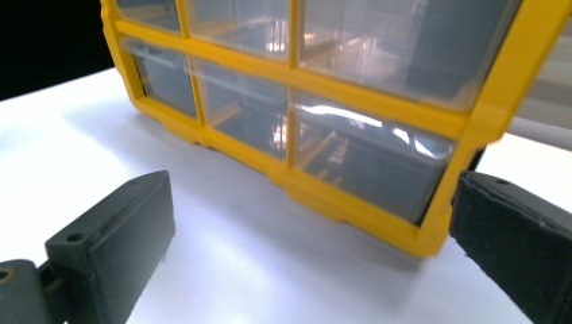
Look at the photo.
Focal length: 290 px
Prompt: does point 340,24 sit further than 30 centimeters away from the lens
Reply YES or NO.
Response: NO

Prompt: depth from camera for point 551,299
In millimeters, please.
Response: 57 millimeters

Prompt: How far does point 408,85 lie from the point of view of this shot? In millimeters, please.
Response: 171 millimeters

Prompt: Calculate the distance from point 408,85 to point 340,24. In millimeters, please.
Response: 55 millimeters

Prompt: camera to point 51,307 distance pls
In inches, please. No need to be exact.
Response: 2 inches

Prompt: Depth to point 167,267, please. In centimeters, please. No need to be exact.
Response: 22 centimeters

